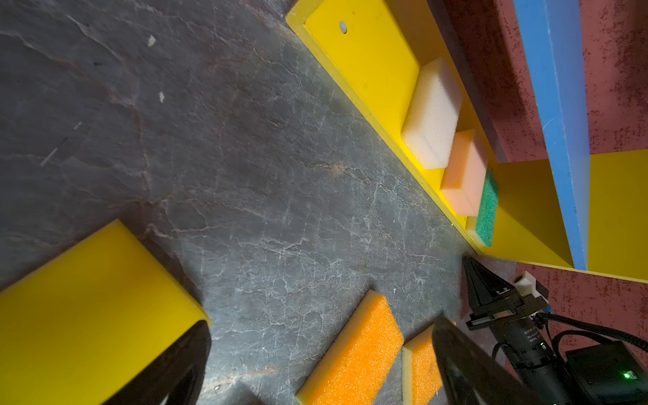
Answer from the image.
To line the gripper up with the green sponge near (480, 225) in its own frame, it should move 0.271 meters right and 0.119 meters down.
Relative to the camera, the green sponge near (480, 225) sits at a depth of 0.383 meters.
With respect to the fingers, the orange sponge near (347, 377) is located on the right.
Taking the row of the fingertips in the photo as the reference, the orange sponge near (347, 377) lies below it.
